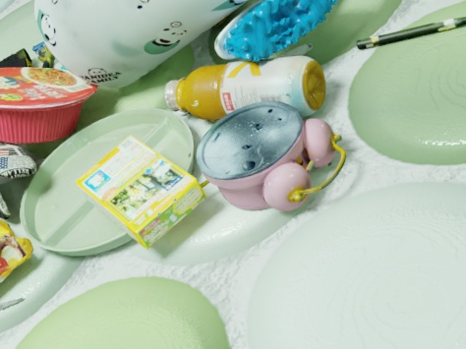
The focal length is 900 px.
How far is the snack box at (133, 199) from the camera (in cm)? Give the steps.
Endpoints: (106, 154), (179, 222)
True size ≈ 10.8 cm
Size in pixels = √((179 - 106)² + (222 - 154)²) = 100 px
Distance = focal length × true size / size in pixels = 900 × 10.8 / 100 = 97.2 cm
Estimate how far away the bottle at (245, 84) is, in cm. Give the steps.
Endpoints: (163, 93), (326, 84)
True size ≈ 18.7 cm
Size in pixels = √((326 - 163)² + (93 - 84)²) = 163 px
Distance = focal length × true size / size in pixels = 900 × 18.7 / 163 = 103.3 cm
